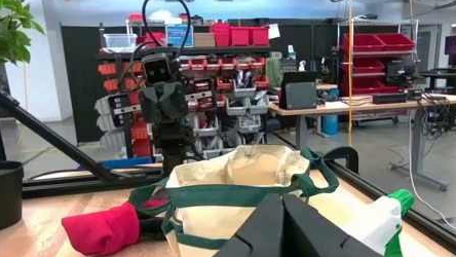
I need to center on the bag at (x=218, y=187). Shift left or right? left
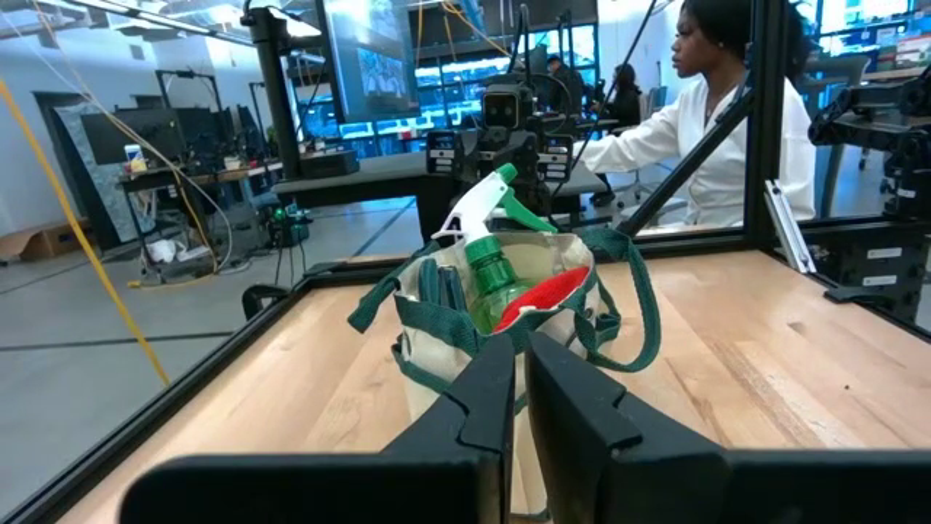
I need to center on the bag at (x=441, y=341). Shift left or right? left
